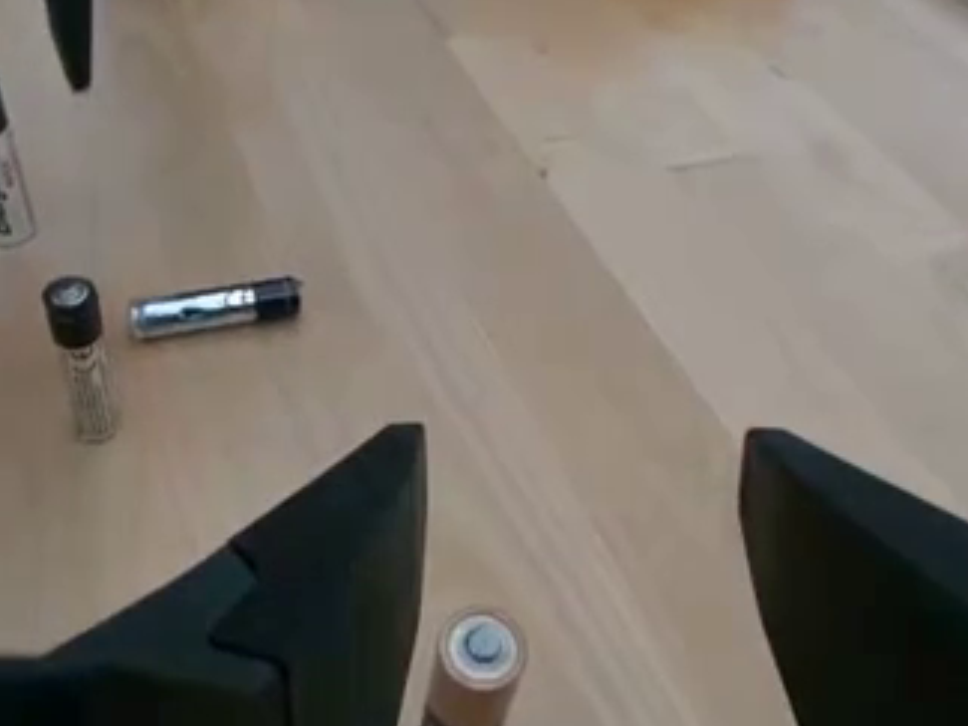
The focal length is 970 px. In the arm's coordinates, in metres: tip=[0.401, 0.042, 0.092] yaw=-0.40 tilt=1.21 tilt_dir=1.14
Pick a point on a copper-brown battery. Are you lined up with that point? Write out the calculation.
Copper-brown battery: pixel (482, 643)
Going straight down, the gripper lands at: (538, 688)
Error right in the image ≈ -0.009 m
Error up in the image ≈ 0.006 m
Image right, in the arm's axes = (cos(yaw), sin(yaw)) = (cos(-0.40), sin(-0.40)) = (0.921, -0.389)
Image up, in the arm's axes = (-sin(yaw), cos(yaw)) = (0.389, 0.921)
Move = error right × image right + error up × image up = -0.009 × (0.921, -0.389) + 0.006 × (0.389, 0.921) = (-0.006, 0.009) m
Goal = tip + move = (0.401, 0.042) + (-0.006, 0.009) = (0.395, 0.051) m
Length of the move = √((-0.006)² + 0.009²) = 0.011 m
Lined up (within 0.02 m)? 0.011 < 0.02, so yes
